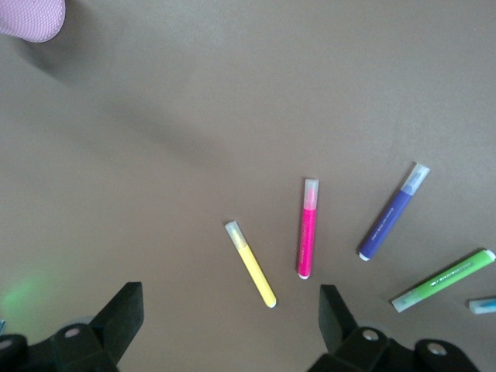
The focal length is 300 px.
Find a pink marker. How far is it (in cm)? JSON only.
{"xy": [308, 216], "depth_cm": 36.2}
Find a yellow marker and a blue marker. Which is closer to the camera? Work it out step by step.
Yellow marker: at (235, 232), depth: about 38.2 cm
Blue marker: at (419, 173), depth: about 33.4 cm
Depths: 33.4 < 38.2
Closer to the camera: blue marker
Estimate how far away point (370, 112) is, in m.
0.33
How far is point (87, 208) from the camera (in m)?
0.40
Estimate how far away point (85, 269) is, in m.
0.43
